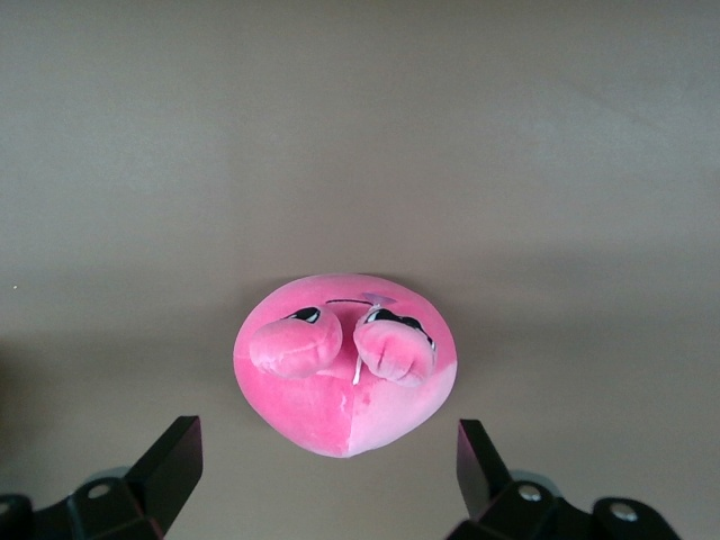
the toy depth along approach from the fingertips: 0.125 meters.
